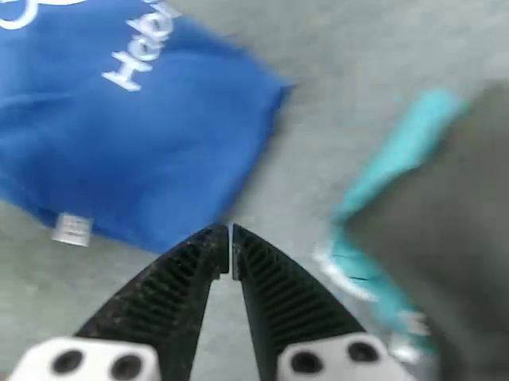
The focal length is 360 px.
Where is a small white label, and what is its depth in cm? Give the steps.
Location: (72, 228)
Edge pixels: (55, 225), (89, 233)
Size in pixels = √((89 - 55)² + (233 - 225)²) = 35 px
Actual size ≈ 2.1 cm
Distance from the camera = focal length · actual size / size in pixels = 360 · 2.1 / 35 = 21.6 cm
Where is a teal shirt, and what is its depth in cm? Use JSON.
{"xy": [398, 152], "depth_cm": 22.8}
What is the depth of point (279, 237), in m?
0.246
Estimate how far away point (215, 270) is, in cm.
12.3
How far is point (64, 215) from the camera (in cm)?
22.6
